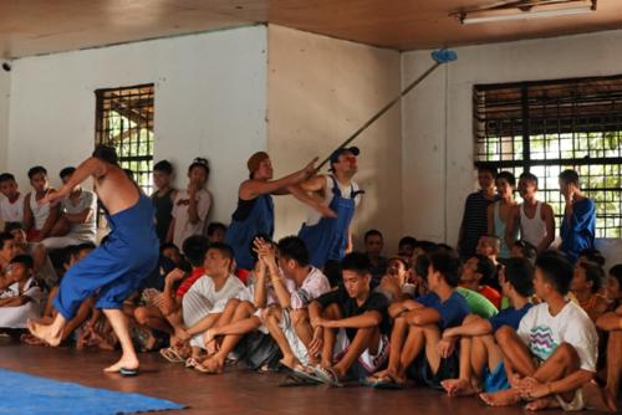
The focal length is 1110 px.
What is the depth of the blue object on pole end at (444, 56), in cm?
925.0
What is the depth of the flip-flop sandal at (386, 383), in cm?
657.0
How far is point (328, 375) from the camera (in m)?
6.68
